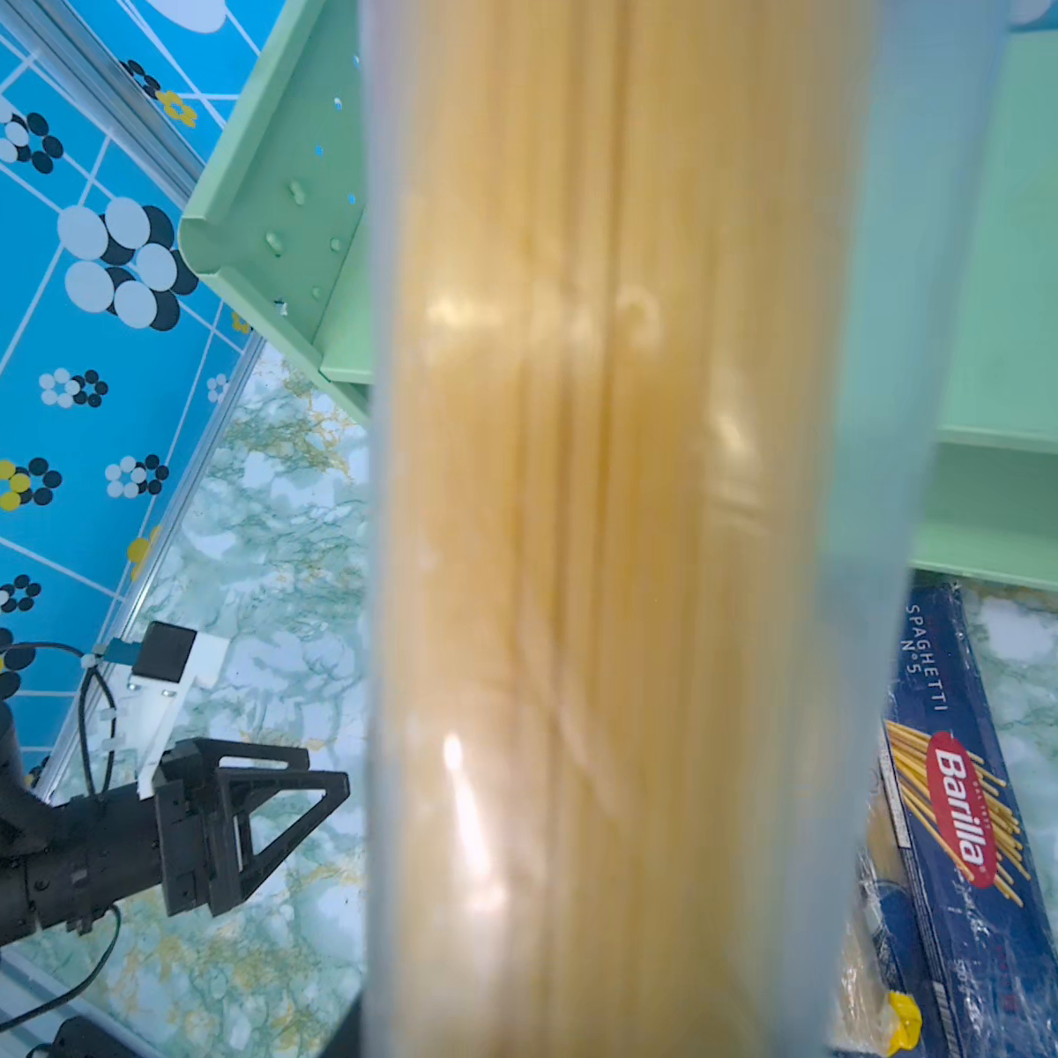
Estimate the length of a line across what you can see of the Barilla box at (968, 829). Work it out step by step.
Physical span ≈ 7.4 cm
Edge pixels: (902, 846), (1021, 816)
Span in the image = √((1021 − 902)² + (846 − 816)²) = 123 px
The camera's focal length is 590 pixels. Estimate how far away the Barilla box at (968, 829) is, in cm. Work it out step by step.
Depth = focal length × physical span ÷ span in the image = 590 × 7.4 ÷ 123 = 35.5 cm
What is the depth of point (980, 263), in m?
0.242
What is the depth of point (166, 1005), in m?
0.495
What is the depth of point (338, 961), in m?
0.474
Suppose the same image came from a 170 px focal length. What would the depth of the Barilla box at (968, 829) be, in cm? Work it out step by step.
Depth = focal length × physical span ÷ span in the image = 170 × 7.4 ÷ 123 = 10.2 cm
